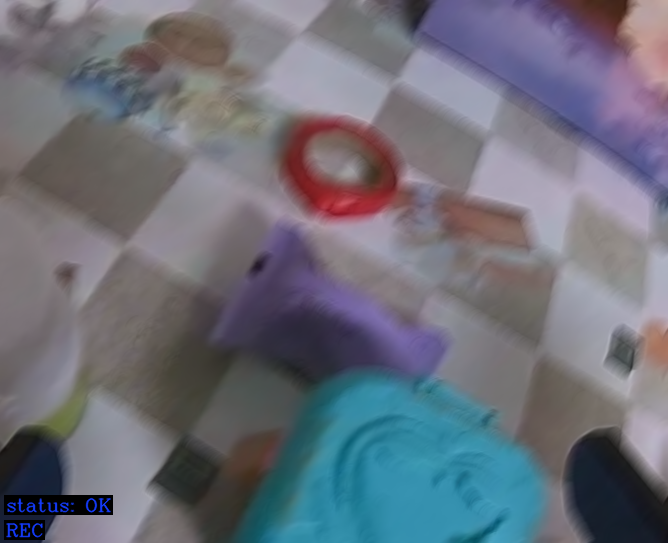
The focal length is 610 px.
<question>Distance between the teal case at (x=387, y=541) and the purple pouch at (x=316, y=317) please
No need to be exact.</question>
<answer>10 centimetres</answer>
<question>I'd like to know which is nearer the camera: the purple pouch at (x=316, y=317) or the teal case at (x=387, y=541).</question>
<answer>the teal case</answer>
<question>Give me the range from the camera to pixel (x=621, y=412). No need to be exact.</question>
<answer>30 centimetres</answer>
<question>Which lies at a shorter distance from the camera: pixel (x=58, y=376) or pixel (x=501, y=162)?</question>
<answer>pixel (x=58, y=376)</answer>
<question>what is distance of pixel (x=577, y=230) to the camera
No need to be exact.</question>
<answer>35 centimetres</answer>
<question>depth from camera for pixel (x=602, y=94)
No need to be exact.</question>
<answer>37 centimetres</answer>
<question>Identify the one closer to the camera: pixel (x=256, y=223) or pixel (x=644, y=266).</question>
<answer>pixel (x=256, y=223)</answer>
